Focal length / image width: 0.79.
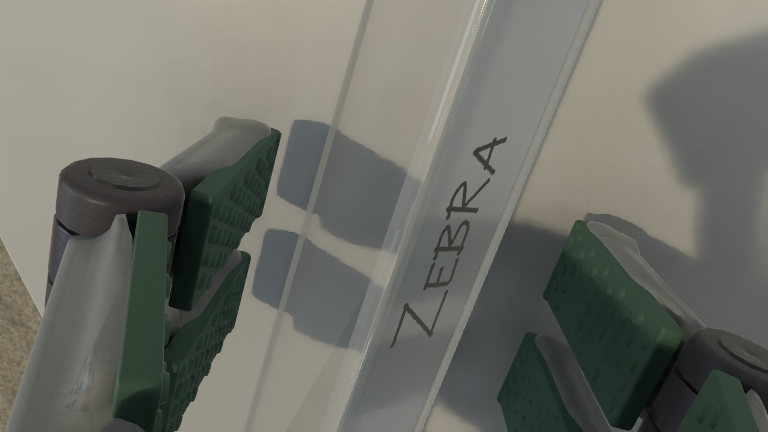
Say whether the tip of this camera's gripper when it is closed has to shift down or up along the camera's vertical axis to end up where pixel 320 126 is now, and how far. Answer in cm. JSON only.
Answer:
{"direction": "up", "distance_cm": 4.1}

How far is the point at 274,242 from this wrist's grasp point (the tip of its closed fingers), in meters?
0.049

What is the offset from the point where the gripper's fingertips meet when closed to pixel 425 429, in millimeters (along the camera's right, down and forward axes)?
(9, 43, 48)

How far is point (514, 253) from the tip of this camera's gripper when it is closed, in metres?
0.042

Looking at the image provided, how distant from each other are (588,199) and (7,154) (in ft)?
0.500

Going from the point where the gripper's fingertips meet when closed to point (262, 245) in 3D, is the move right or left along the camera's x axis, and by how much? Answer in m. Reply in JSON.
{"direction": "left", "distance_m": 0.035}

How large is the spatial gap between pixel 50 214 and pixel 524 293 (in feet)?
0.428

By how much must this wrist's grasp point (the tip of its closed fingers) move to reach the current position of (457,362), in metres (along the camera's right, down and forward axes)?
(0.017, 0.021, 0.039)

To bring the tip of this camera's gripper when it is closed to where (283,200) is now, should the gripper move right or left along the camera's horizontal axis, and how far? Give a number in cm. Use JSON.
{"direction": "left", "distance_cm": 2.9}

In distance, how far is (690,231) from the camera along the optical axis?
0.147m

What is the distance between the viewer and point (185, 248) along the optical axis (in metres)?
0.090

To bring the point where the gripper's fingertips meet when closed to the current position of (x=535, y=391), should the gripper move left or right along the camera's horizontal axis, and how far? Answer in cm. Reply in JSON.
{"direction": "right", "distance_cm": 2.9}

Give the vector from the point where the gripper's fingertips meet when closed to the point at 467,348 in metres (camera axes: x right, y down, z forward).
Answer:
(0.020, 0.017, 0.038)

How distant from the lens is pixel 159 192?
0.081 metres

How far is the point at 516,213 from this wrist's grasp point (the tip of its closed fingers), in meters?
0.043

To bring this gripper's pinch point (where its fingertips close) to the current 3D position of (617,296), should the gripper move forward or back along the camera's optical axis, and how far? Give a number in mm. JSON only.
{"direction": "back", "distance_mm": 20}

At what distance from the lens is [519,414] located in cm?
13.7

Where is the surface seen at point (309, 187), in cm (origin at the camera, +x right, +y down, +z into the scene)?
(-1.9, -0.7, 15.6)

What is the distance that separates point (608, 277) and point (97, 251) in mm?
87

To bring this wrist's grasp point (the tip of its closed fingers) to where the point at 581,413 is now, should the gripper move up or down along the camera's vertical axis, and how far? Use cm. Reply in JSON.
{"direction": "down", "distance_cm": 2.0}
